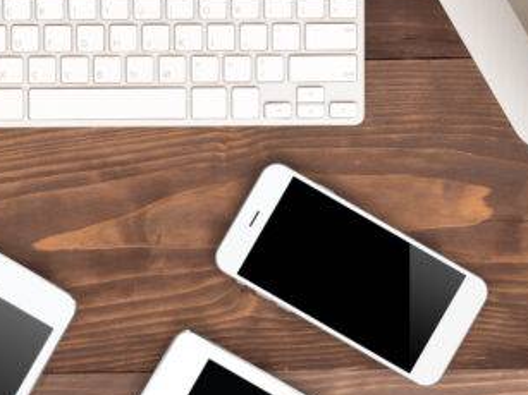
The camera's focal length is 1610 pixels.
Query: In this image, is the white smartphone narrower than 10 cm? Reply YES or NO.
Result: YES.
Query: What size is the keyboard key at (109, 103) along its longest edge (cm)? Number only.
Result: 8.9
Query: What's the end-to-end length of the white smartphone (cm)? Number only.
Result: 14.7
